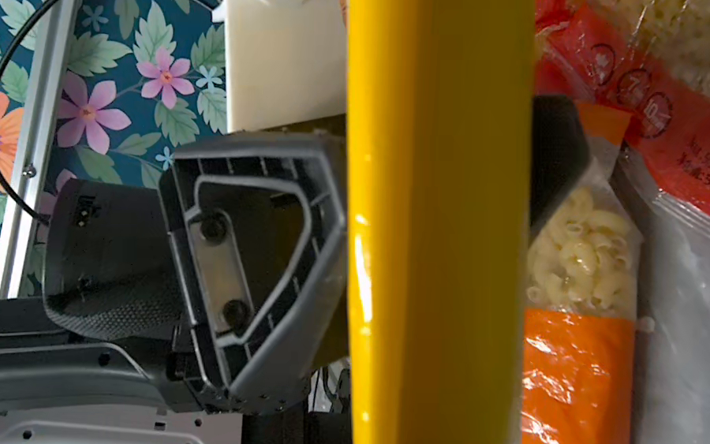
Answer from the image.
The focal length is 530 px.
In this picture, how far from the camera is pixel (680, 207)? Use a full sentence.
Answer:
Measured from the camera, pixel (680, 207) is 0.266 meters away.
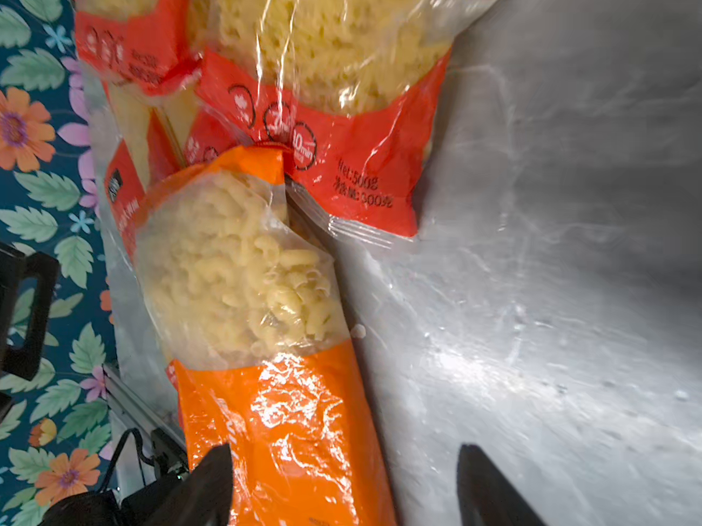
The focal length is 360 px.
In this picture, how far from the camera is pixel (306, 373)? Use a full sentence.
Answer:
Measured from the camera, pixel (306, 373) is 0.194 meters away.
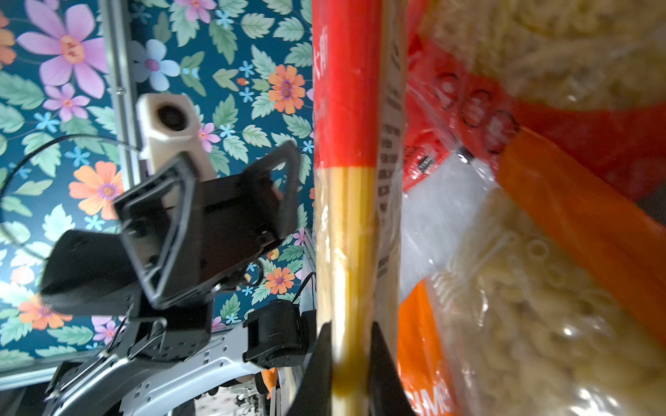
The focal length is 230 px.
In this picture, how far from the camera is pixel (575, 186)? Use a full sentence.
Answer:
Measured from the camera, pixel (575, 186) is 0.098 meters away.
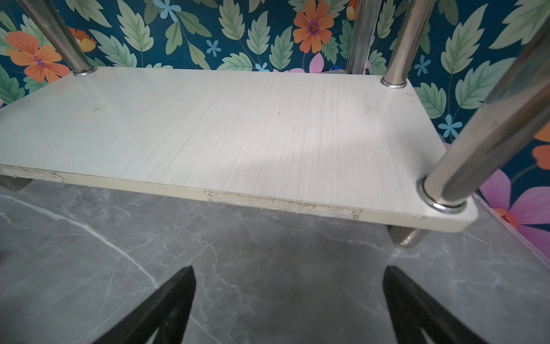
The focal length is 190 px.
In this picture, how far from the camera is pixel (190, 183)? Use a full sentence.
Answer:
Measured from the camera, pixel (190, 183) is 0.148 meters away.
